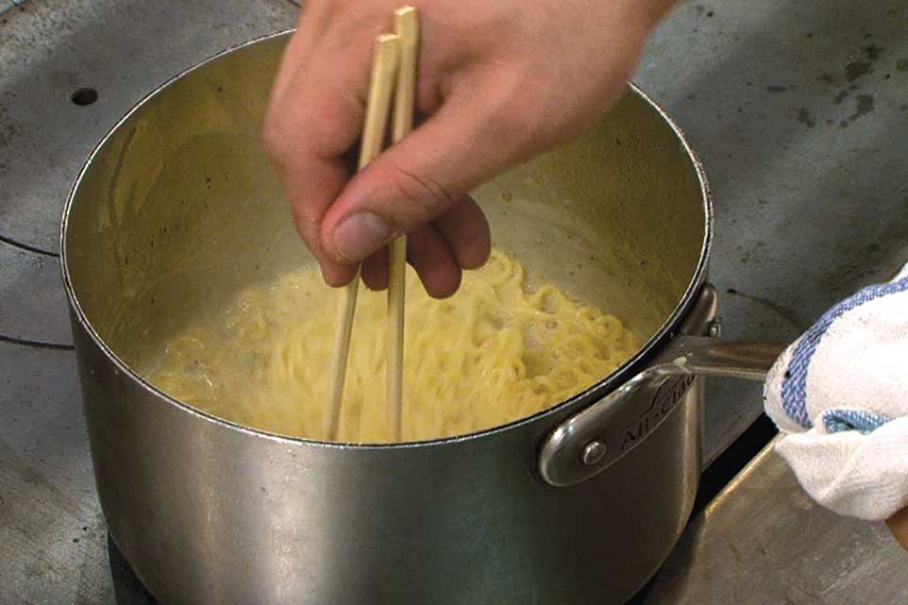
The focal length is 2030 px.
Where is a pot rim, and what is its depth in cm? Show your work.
Position in the image: (456, 439)
Endpoints: (64, 274), (682, 316)
Apparent size = √((682 - 64)² + (316 - 274)²) = 619 px
Physical size ≈ 18.5 cm
Depth = focal length × physical size / apparent size = 2030 × 18.5 / 619 = 60.7 cm
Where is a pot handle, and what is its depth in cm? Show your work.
Position in the image: (649, 398)
Endpoints: (540, 474), (787, 344)
Apparent size = √((787 - 540)² + (474 - 344)²) = 279 px
Physical size ≈ 8.4 cm
Depth = focal length × physical size / apparent size = 2030 × 8.4 / 279 = 61.1 cm
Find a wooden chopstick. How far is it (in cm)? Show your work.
Position in the image: (398, 244)
Endpoints: (395, 437), (406, 7)
Apparent size = √((406 - 395)² + (437 - 7)²) = 430 px
Physical size ≈ 14.6 cm
Depth = focal length × physical size / apparent size = 2030 × 14.6 / 430 = 68.9 cm
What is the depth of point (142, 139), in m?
0.740
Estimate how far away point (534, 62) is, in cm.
60.6
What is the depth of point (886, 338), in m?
0.544
